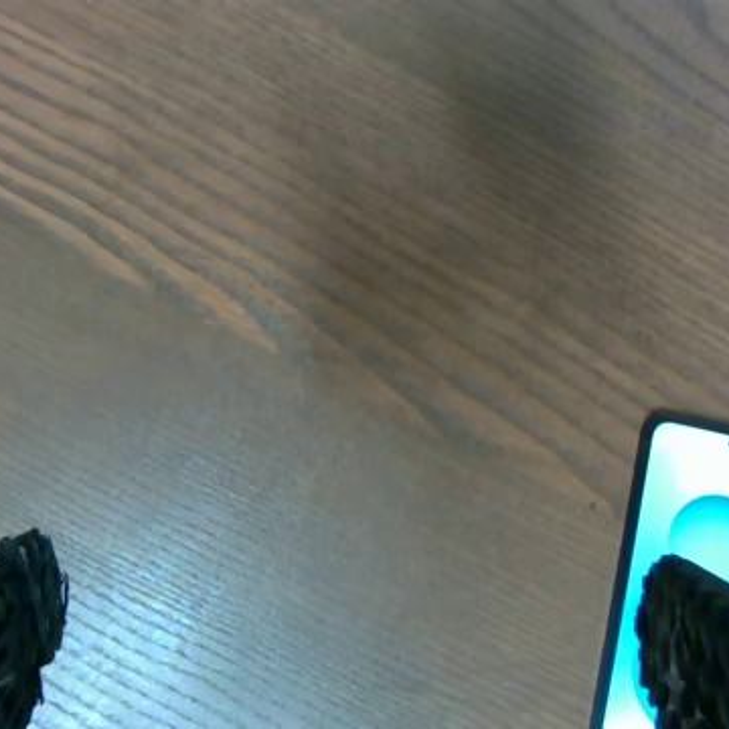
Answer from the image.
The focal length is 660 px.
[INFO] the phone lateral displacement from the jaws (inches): 6 right
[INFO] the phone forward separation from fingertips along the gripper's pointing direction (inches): 6
